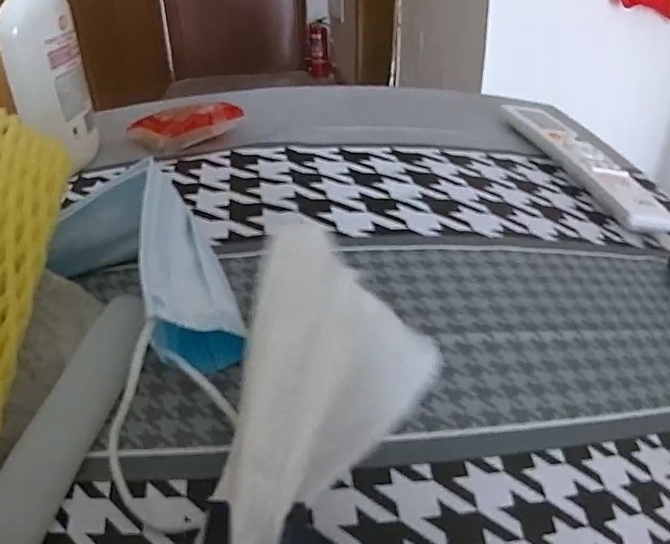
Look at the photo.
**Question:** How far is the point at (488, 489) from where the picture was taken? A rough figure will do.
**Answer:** Maybe 13 cm.

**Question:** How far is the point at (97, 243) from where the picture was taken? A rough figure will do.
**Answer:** Maybe 20 cm.

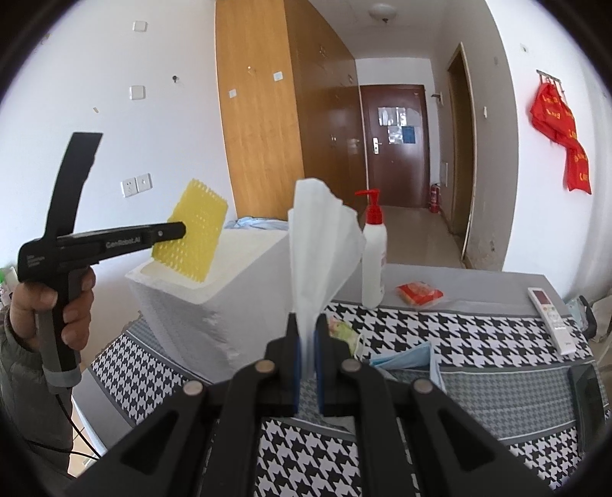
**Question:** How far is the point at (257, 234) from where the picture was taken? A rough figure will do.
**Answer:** Maybe 32 cm.

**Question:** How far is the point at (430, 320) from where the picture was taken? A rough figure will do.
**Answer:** Maybe 34 cm.

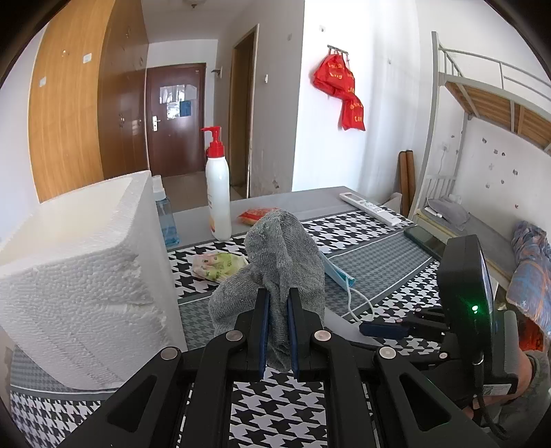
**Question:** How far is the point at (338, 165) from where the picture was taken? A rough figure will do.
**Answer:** Maybe 158 cm.

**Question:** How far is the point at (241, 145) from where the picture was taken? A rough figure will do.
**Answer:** Maybe 258 cm.

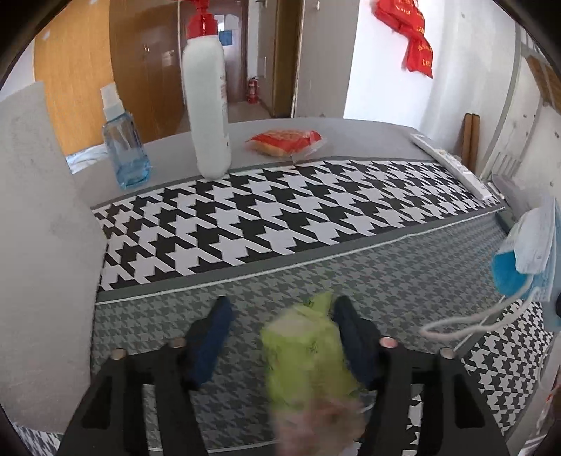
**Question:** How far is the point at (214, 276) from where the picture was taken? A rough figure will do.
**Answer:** Maybe 13 cm.

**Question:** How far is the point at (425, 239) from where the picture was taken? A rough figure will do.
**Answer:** Maybe 16 cm.

